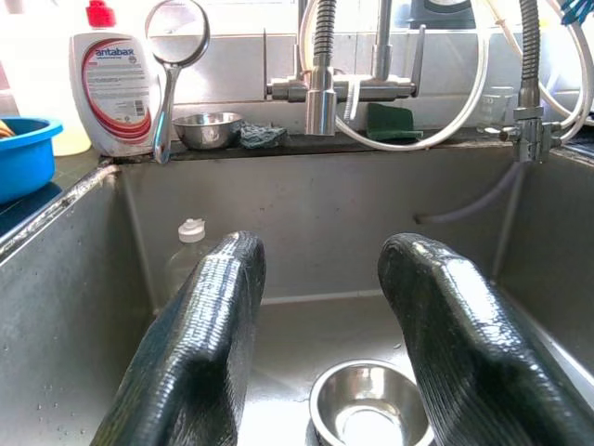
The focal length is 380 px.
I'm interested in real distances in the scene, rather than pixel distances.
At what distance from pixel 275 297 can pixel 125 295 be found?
199 millimetres

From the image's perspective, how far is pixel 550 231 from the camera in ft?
1.50

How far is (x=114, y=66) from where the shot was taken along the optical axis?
0.40m

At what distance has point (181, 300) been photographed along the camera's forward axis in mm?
64

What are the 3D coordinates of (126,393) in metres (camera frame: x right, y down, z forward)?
(-0.025, 0.024, 0.054)

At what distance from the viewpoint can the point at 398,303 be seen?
3.65 inches

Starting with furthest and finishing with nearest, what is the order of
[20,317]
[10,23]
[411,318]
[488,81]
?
[488,81] > [10,23] > [20,317] > [411,318]

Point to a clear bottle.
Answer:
(187,263)

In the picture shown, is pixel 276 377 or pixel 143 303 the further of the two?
pixel 143 303

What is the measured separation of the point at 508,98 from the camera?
48.6cm

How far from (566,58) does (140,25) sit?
0.54 metres

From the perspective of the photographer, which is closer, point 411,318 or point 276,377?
point 411,318

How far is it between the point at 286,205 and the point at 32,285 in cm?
28.5

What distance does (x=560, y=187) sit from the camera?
0.44m

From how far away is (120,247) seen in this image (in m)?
0.42

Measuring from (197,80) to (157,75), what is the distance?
0.05 meters

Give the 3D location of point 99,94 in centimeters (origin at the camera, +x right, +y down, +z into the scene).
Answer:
(-21.7, -14.0, 40.1)

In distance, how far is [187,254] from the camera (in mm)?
421
